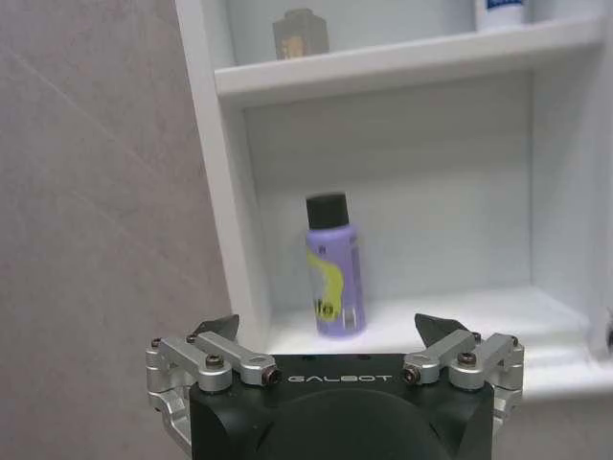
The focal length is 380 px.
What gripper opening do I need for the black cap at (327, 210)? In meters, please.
roughly 0.033 meters

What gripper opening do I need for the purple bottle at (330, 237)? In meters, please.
roughly 0.039 meters

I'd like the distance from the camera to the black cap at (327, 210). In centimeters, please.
About 30.1 centimeters from the camera.

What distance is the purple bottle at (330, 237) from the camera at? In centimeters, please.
Approximately 30.1 centimeters.

